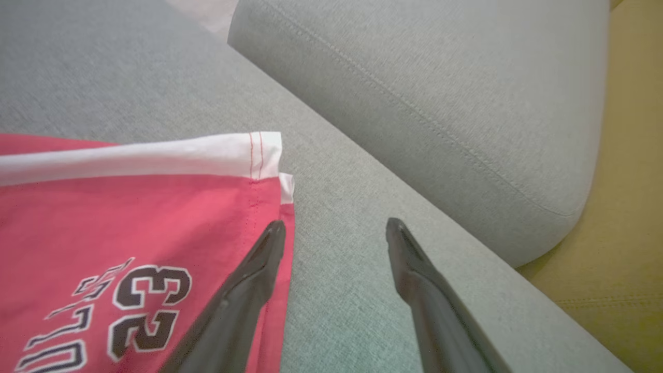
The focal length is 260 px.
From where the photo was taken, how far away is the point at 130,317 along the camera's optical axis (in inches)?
3.46

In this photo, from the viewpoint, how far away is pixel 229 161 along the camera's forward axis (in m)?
0.139

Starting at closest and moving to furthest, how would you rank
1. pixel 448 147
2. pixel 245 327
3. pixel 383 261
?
pixel 245 327, pixel 383 261, pixel 448 147

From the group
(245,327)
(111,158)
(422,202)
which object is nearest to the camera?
(245,327)

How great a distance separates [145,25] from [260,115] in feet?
0.469

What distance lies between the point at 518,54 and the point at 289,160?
1.289 feet

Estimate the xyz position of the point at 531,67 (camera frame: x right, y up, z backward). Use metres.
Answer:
(0.288, 0.202, -0.356)

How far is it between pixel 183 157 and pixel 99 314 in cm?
7.9

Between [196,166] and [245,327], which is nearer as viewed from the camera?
[245,327]

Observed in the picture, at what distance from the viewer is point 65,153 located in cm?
11.5

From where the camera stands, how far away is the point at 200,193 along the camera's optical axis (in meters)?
0.136

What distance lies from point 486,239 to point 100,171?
386 millimetres

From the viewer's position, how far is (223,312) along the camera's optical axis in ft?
0.213

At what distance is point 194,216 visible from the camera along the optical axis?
127 mm

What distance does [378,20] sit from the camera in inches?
12.73

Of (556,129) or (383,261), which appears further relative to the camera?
(556,129)

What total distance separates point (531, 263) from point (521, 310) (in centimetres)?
23.9

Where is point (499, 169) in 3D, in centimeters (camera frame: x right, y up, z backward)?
(19.8, 4.5, -29.8)

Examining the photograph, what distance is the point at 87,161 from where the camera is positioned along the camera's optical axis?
0.387 ft

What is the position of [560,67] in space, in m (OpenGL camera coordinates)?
(0.363, 0.223, -0.388)

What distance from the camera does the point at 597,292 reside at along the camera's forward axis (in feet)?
0.956

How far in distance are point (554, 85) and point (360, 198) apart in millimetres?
389
